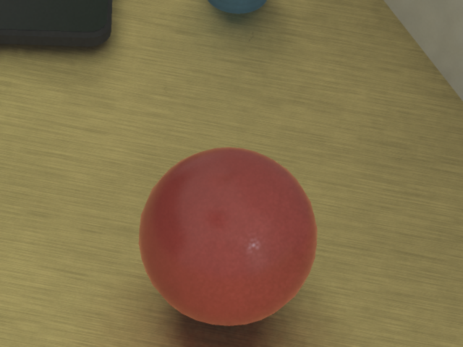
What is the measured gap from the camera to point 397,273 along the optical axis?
811 millimetres

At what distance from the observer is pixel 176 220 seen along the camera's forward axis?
74.7cm

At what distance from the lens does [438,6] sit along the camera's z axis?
34.44 inches

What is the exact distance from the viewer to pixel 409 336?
0.790 m

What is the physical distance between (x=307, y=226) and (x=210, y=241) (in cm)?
4.0

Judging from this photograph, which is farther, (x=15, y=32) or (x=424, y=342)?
(x=15, y=32)

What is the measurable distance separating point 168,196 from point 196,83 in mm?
132

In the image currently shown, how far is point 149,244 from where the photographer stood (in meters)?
0.758

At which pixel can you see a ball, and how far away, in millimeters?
(228, 236), 741 millimeters

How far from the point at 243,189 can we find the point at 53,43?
171 millimetres

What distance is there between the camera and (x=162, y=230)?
0.751 m

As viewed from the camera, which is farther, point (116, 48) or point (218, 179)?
point (116, 48)

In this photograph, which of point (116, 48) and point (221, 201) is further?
point (116, 48)

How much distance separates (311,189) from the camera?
2.753ft

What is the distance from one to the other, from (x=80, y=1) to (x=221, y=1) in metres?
0.062

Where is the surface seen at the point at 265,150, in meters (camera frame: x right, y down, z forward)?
(0.014, -0.009, 0.853)

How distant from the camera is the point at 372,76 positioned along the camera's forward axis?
88.7 centimetres

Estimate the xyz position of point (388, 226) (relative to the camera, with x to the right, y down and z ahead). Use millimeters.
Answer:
(63, 21, 828)
